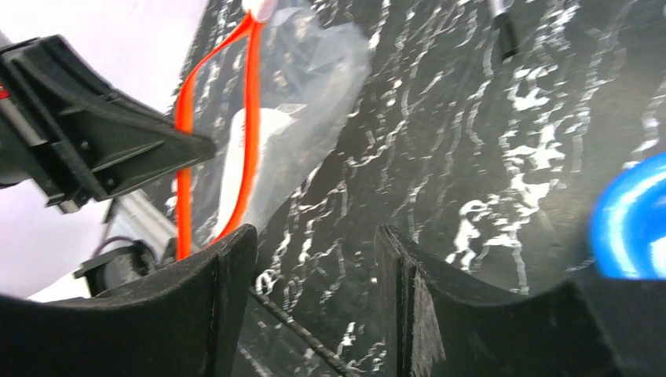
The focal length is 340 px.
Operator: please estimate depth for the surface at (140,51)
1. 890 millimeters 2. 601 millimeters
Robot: 2
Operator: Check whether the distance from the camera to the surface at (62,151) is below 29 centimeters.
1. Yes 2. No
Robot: 1
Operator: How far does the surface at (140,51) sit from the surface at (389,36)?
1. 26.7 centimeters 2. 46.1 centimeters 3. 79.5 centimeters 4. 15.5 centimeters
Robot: 2
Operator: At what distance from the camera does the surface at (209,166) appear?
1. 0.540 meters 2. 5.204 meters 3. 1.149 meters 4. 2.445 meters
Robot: 1
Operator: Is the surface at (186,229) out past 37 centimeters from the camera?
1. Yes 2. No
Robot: 2
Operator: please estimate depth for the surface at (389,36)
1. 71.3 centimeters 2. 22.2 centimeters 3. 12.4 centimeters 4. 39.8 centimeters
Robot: 4
